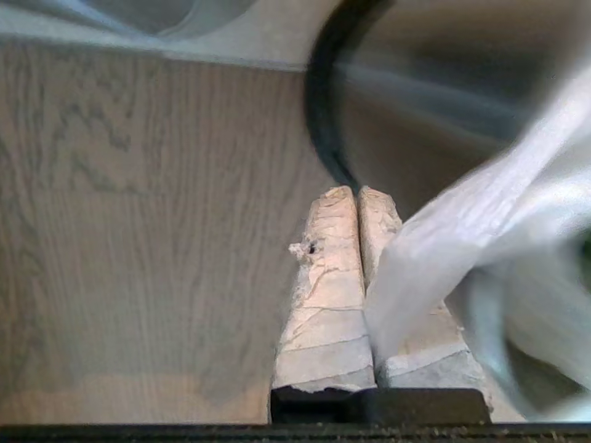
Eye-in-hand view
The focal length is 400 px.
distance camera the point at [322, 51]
~0.371 metres
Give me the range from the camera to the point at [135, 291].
~0.443 metres
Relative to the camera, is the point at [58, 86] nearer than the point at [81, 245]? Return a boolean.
True
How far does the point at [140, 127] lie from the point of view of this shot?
~0.378 metres
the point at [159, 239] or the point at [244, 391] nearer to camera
The point at [159, 239]
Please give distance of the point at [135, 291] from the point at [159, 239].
~0.069 metres
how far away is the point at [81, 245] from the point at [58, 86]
~0.153 metres
